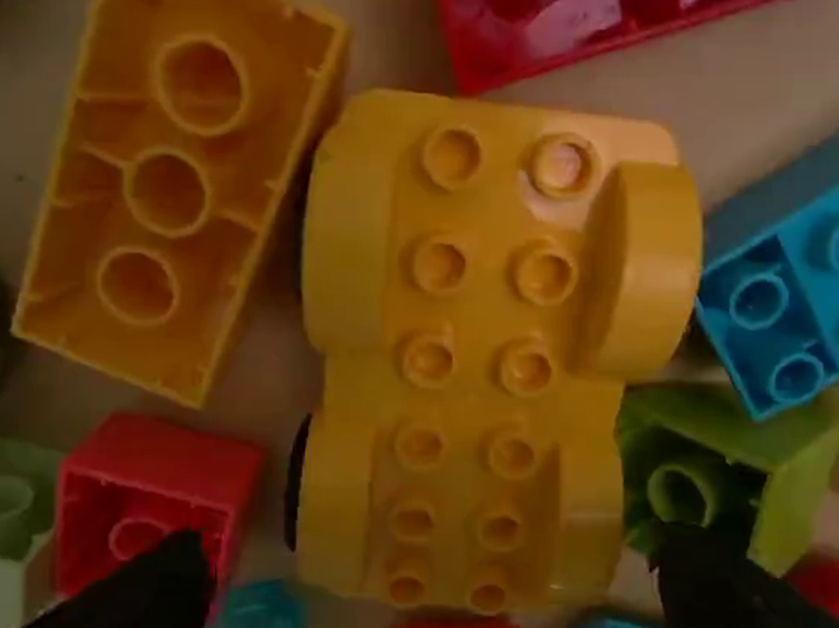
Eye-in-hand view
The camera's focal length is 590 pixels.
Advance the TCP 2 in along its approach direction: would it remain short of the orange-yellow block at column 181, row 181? No.
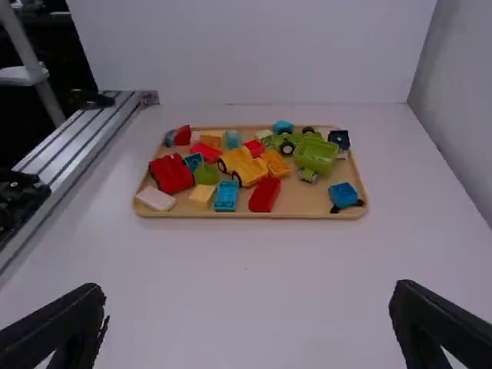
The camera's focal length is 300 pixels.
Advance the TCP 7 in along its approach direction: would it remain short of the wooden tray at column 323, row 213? Yes.
